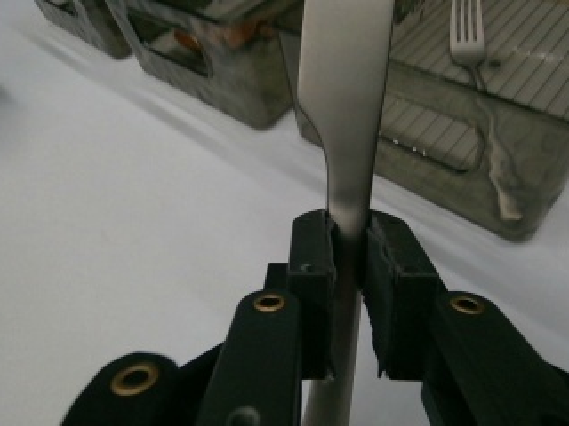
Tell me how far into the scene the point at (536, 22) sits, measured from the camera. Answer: 27.7 cm.
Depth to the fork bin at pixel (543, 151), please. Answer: 13.4 cm.
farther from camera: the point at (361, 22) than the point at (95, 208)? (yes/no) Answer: No.
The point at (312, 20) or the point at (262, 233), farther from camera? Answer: The point at (262, 233).
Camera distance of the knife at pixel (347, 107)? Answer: 8.5 cm.
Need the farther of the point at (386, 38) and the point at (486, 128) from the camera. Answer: The point at (486, 128).
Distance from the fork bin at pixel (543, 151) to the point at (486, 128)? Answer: 2.2 cm.
